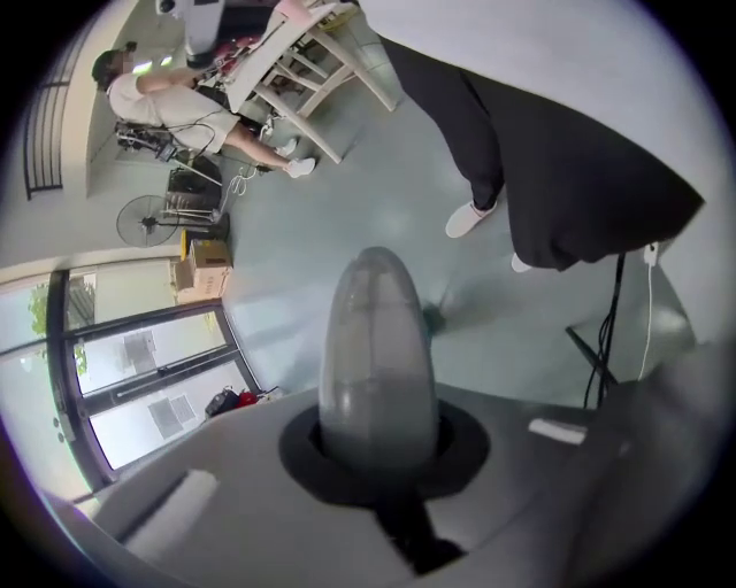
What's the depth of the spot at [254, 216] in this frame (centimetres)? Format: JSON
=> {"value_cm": 149.5}
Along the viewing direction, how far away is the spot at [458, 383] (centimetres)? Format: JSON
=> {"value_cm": 87.1}
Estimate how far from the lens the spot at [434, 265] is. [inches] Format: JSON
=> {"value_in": 33.5}
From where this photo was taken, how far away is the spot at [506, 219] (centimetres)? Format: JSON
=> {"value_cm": 66.0}
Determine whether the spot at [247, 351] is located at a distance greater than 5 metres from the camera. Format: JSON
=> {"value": false}
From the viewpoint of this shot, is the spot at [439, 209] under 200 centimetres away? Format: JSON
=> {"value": true}
